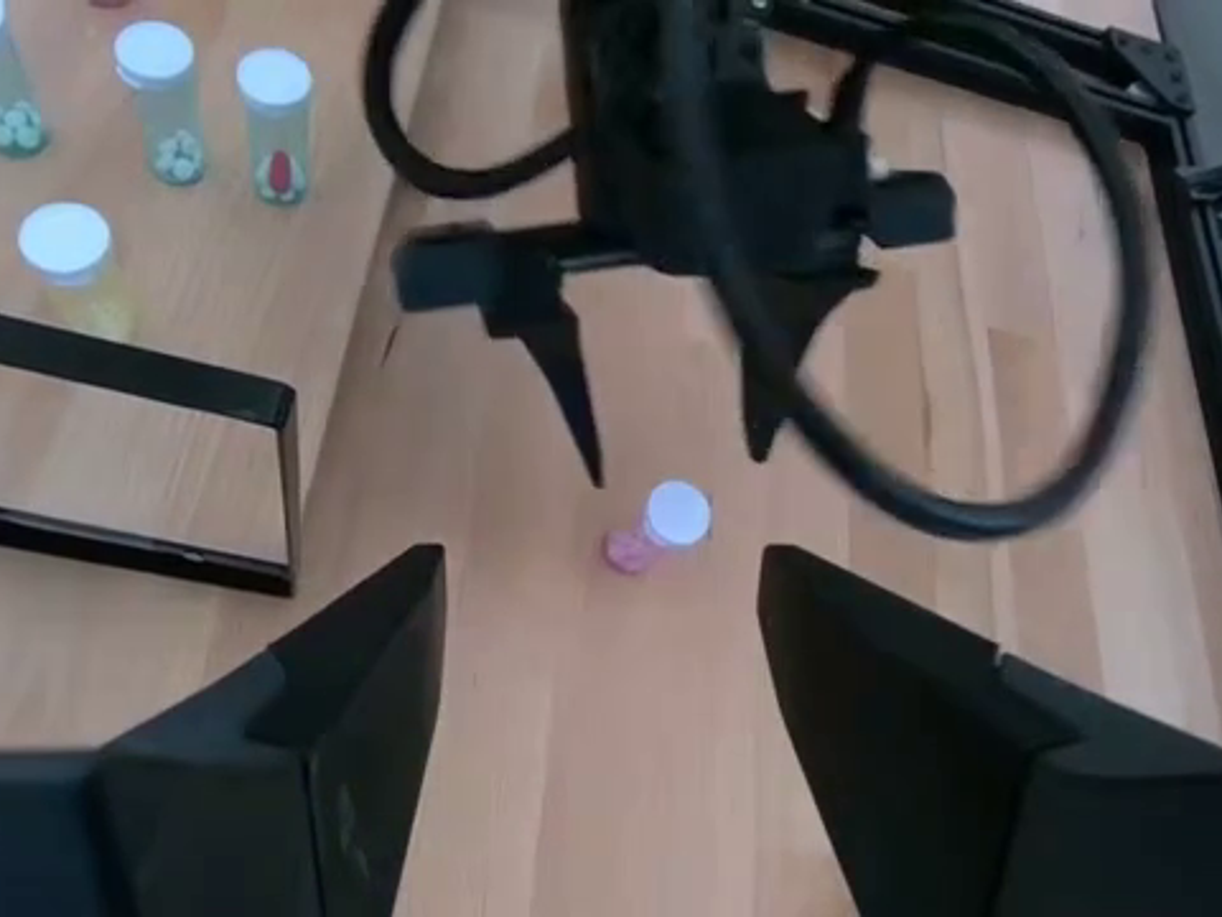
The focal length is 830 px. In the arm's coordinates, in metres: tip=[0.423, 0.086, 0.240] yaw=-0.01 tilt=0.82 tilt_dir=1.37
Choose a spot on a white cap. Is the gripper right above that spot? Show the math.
White cap: pixel (62, 227)
Where the gripper would land: (428, 760)
Gap right in the picture ~ -0.137 m
Gap up in the picture ~ 0.147 m
Picture right, in the arm's axes = (cos(yaw), sin(yaw)) = (cos(-0.01), sin(-0.01)) = (1.000, -0.010)
Picture up, in the arm's axes = (-sin(yaw), cos(yaw)) = (0.010, 1.000)
Move = gap right * picture right + gap up * picture up = -0.137 * (1.000, -0.010) + 0.147 * (0.010, 1.000) = (-0.136, 0.148) m
Target = tip + move = (0.423, 0.086) + (-0.136, 0.148) = (0.287, 0.234) m
Distance to move = sqrt((-0.136)**2 + 0.148**2) = 0.201 m
Lined up (within 0.02 m)? 0.201 >= 0.02, so no
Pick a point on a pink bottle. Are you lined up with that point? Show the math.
Pink bottle: pixel (673, 526)
Where the gripper would land: (428, 760)
Gap right in the picture ~ 0.084 m
Gap up in the picture ~ 0.084 m
Picture right, in the arm's axes = (cos(yaw), sin(yaw)) = (cos(-0.01), sin(-0.01)) = (1.000, -0.010)
Picture up, in the arm's axes = (-sin(yaw), cos(yaw)) = (0.010, 1.000)
Move = gap right * picture right + gap up * picture up = 0.084 * (1.000, -0.010) + 0.084 * (0.010, 1.000) = (0.085, 0.083) m
Target = tip + move = (0.423, 0.086) + (0.085, 0.083) = (0.508, 0.169) m
Distance to move = sqrt(0.085**2 + 0.083**2) = 0.119 m
Lined up (within 0.02 m)? 0.119 >= 0.02, so no
